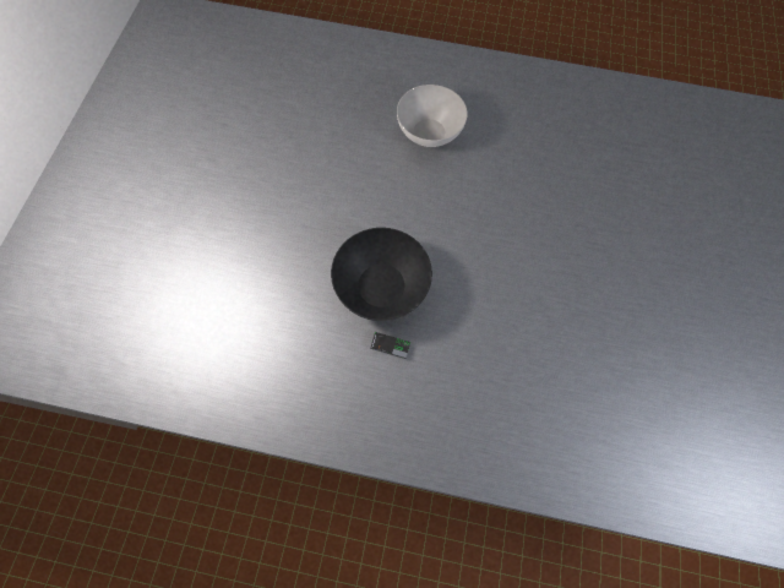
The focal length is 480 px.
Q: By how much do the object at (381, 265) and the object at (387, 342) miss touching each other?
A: 2.5 centimeters
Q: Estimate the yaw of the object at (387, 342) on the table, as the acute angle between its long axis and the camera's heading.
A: 77 deg
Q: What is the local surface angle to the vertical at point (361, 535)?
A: 90 deg
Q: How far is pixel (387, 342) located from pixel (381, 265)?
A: 14.0 centimeters
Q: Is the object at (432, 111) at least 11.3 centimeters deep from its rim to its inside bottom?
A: No
